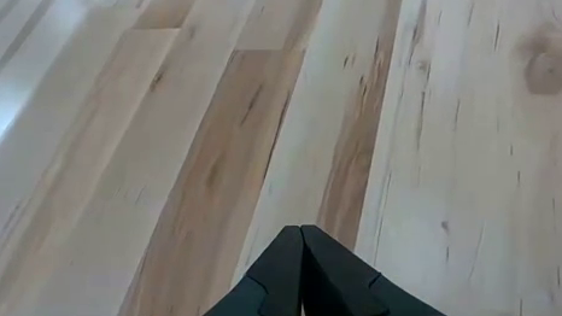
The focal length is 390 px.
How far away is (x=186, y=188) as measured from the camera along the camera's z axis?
180 millimetres

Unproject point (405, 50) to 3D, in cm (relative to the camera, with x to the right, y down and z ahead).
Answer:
(6.1, -5.3, 19.6)

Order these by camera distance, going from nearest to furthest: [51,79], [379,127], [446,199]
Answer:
[446,199]
[379,127]
[51,79]

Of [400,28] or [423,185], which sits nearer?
[423,185]

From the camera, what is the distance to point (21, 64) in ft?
0.897

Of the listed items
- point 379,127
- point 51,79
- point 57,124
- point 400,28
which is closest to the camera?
point 379,127

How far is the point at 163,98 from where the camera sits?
21.8 cm

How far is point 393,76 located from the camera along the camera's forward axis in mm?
188

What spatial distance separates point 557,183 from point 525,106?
0.119 ft

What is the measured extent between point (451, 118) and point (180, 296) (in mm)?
134

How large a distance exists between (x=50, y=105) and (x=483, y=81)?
24.1 centimetres

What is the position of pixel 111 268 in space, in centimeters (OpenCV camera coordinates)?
(-7.4, 4.8, 16.6)

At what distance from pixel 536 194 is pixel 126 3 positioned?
0.912ft

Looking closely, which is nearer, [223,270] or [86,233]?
[223,270]

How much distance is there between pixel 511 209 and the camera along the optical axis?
0.142m

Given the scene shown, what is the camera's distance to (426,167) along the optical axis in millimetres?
159

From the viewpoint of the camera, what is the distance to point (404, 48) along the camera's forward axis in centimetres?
19.6

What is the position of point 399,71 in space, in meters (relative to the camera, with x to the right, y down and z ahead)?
(0.056, -0.041, 0.189)

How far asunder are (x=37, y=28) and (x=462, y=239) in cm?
32.1

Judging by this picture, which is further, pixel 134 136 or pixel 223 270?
pixel 134 136

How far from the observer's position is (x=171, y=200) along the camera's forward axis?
179mm

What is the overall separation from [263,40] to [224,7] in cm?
4.6

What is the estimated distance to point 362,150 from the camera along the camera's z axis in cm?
17.0
